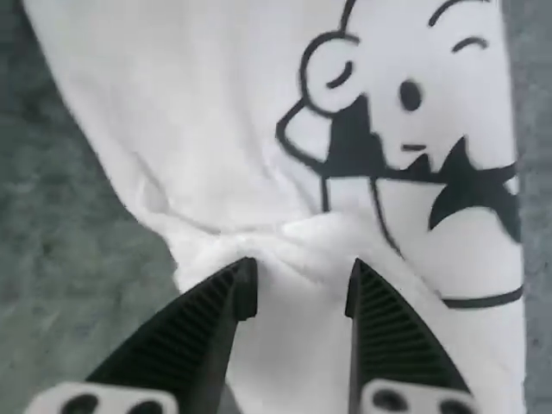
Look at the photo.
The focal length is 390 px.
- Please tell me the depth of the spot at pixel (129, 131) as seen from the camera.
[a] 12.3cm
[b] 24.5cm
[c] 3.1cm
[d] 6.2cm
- [a]
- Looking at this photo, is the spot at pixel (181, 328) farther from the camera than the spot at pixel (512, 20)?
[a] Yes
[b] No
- [b]
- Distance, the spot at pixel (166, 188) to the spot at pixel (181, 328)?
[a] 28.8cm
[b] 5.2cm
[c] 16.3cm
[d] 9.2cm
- [b]
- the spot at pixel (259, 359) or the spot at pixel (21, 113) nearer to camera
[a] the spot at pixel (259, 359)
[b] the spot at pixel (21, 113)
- [b]
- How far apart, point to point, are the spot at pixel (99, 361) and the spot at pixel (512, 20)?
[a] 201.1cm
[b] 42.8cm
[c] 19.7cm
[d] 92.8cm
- [c]
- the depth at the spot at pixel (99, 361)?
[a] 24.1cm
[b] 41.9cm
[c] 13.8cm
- [c]
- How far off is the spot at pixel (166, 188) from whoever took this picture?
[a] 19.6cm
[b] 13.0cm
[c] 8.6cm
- [b]
